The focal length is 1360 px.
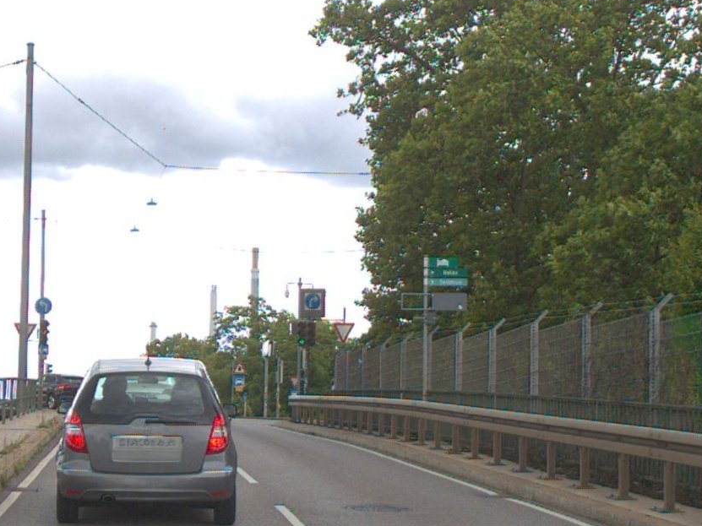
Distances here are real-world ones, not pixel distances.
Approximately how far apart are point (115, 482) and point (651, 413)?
752 cm

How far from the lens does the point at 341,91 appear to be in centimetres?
3913

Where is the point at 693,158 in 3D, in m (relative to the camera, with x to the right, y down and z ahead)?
(6.65, -1.92, 27.89)

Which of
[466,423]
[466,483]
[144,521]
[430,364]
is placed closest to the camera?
[144,521]

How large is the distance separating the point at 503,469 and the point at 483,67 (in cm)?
1218

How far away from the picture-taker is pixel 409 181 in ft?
103

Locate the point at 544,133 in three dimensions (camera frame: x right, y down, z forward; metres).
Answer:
(4.43, -2.83, 32.59)

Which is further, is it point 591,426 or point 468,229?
point 468,229

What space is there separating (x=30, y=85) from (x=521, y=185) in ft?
65.4

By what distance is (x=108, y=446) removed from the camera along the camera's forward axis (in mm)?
12267

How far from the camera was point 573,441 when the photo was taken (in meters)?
17.3

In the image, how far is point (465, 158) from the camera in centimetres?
3170

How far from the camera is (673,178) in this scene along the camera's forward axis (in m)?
27.6

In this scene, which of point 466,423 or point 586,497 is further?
point 466,423

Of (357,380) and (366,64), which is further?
(366,64)

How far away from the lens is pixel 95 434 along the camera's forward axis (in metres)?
12.3

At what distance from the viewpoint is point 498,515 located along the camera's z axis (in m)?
14.7

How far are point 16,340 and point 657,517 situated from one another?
3702 cm

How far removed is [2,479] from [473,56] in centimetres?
1735

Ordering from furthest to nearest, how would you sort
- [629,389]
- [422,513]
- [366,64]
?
1. [366,64]
2. [629,389]
3. [422,513]

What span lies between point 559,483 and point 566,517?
2.67 metres

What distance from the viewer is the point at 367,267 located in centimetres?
3895

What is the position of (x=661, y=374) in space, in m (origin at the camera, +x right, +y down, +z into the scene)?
(3.81, 1.33, 17.39)
